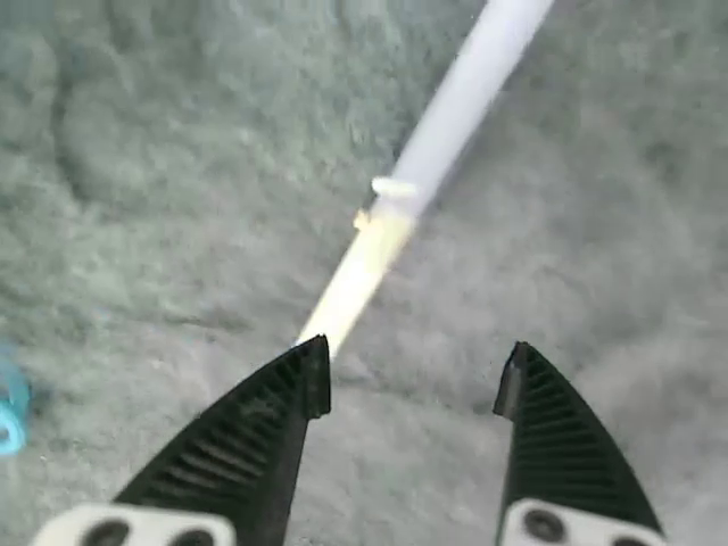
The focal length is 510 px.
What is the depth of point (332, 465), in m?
0.20
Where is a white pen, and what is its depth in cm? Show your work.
Pixel: (438, 149)
Edge pixels: (399, 156), (442, 182)
Size in the image = sqrt((442 - 399)^2 + (182 - 156)^2) = 50 px
True size: about 1.4 cm
Distance = focal length * true size / size in the image = 510 * 1.4 / 50 = 14.3 cm
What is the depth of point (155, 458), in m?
0.09
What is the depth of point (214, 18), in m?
0.12
